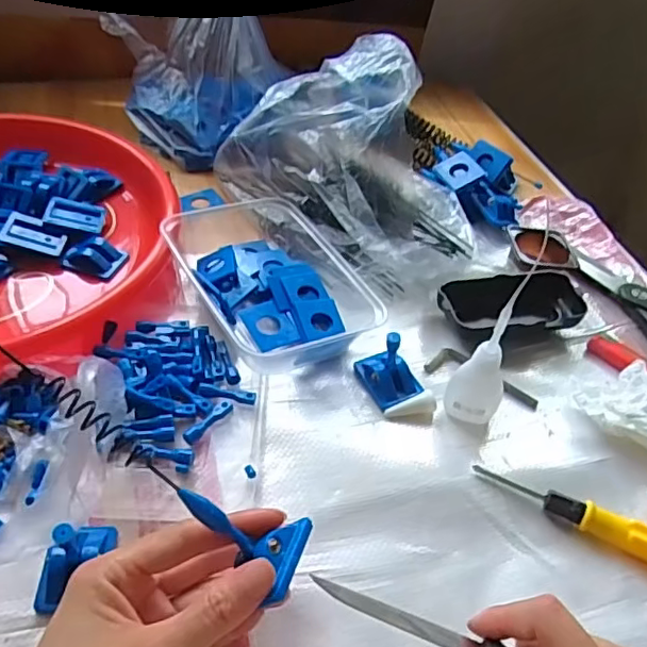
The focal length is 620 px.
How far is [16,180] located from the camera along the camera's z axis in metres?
0.530

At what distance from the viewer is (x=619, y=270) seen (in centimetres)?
55.1

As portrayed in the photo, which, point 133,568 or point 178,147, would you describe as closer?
point 133,568

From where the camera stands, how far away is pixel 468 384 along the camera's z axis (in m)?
0.399

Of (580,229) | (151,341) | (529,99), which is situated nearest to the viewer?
(151,341)

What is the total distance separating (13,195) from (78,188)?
5.1cm

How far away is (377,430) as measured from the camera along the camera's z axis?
0.406 metres

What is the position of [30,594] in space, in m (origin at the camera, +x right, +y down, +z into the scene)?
(-0.149, 0.138, 0.314)

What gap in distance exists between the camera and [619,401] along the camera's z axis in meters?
0.412

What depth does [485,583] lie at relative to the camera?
1.111 feet

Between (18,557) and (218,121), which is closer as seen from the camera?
(18,557)

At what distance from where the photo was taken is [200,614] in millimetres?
252

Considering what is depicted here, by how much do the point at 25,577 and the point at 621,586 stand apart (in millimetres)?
320

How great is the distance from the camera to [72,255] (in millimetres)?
483

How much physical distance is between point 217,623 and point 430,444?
19.5cm

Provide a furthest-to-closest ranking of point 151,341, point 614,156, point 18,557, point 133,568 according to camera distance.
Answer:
point 614,156
point 151,341
point 18,557
point 133,568

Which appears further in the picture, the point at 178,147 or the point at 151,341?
the point at 178,147

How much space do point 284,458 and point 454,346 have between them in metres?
0.161

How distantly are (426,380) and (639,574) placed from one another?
173 millimetres

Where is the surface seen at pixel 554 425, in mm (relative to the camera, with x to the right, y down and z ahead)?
(158, 69, 421)

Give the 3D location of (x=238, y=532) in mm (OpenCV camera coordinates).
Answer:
(-38, 95, 281)

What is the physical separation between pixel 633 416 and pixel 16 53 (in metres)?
0.735

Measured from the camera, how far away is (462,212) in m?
0.539
